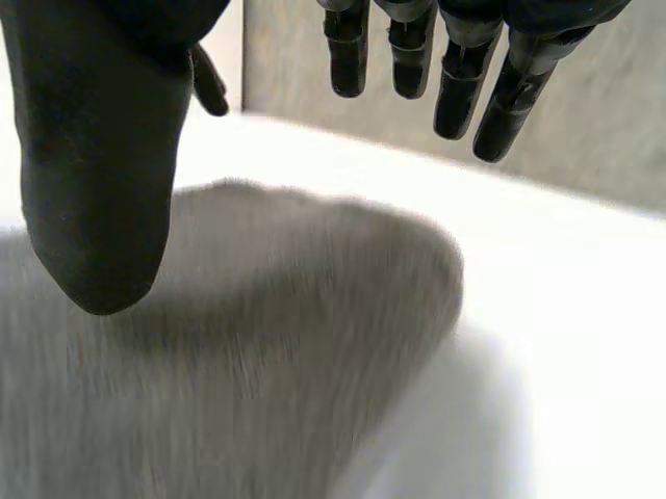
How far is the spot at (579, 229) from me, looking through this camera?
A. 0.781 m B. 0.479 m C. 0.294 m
B
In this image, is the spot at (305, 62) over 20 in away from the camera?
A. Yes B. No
A
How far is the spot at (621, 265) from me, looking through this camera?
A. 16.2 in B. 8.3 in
A
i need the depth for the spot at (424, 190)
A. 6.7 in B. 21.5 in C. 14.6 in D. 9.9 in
B
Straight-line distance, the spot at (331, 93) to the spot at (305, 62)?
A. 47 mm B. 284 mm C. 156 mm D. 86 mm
D
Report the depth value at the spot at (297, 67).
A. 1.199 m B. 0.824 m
B
